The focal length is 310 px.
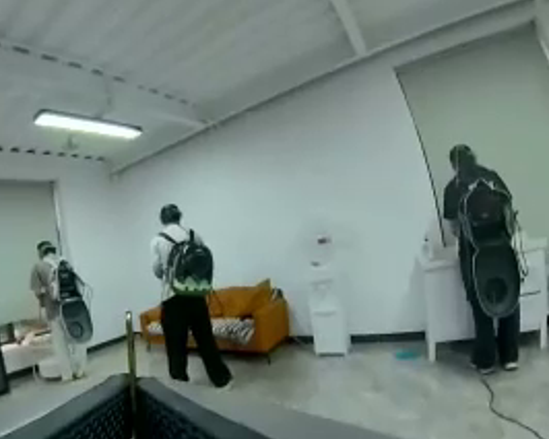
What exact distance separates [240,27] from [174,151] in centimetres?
212.7

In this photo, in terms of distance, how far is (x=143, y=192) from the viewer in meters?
4.269

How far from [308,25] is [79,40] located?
1921 mm

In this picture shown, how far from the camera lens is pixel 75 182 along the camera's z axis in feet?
12.491

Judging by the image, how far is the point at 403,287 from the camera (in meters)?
3.230

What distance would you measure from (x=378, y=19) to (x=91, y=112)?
9.832 feet

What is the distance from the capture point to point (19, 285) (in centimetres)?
291.8

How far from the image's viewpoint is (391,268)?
326.7cm

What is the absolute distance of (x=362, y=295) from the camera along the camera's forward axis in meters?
3.371

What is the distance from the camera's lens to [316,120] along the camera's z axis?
11.291 ft

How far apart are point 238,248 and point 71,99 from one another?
2526 mm

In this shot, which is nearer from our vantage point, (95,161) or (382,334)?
(382,334)

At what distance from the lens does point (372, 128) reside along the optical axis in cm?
327.3

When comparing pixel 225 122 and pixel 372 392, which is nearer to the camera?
pixel 372 392

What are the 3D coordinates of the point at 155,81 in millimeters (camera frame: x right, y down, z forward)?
(-1045, -1355, 2714)

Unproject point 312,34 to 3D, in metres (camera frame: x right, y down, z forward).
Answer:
(0.446, -1.654, 2.777)

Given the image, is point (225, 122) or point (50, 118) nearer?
point (50, 118)

